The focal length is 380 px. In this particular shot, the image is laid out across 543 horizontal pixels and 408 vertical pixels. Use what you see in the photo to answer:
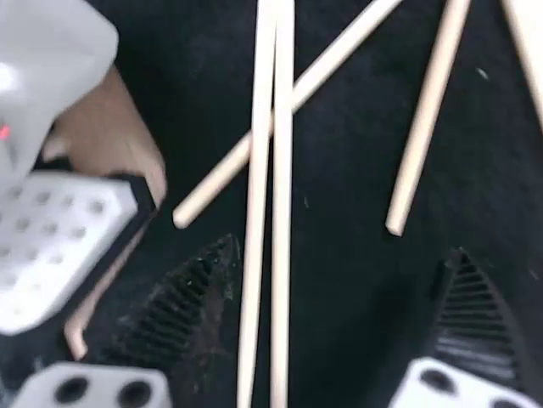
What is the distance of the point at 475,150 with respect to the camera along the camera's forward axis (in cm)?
14.3

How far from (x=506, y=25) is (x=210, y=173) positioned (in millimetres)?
120

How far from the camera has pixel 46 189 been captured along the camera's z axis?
0.13 m

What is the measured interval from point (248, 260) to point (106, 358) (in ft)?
0.23

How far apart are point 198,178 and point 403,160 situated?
0.08 m

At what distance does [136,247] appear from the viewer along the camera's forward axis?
149 millimetres

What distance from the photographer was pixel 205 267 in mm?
114

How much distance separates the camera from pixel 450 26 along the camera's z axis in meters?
0.14

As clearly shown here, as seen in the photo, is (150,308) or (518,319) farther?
(518,319)

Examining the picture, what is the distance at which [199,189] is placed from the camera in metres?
0.14

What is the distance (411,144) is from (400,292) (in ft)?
0.18

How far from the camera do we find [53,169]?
0.14 m

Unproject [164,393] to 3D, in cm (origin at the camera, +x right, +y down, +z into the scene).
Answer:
(-2.0, 3.8, 7.5)

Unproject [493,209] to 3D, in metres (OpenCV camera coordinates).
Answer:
(0.085, 0.004, 0.144)

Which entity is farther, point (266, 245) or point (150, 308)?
point (266, 245)

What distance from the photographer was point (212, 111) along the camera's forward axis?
0.14 metres

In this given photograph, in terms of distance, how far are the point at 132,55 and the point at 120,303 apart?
9.4 cm

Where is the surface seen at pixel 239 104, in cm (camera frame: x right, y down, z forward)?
(-1.0, -3.5, 14.3)

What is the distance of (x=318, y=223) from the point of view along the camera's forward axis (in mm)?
146

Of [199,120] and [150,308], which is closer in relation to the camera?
[150,308]

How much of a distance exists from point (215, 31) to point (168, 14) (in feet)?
0.06
